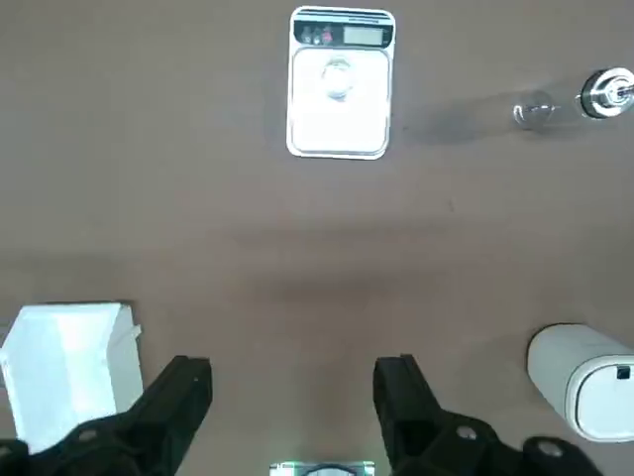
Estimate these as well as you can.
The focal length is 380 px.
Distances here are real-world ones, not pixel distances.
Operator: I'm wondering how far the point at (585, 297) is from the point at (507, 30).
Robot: 0.451 m.
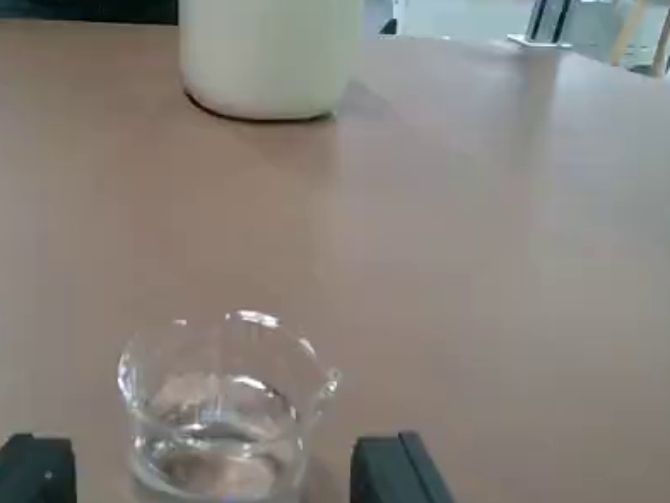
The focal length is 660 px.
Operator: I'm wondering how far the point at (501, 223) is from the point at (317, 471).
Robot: 0.223 m.
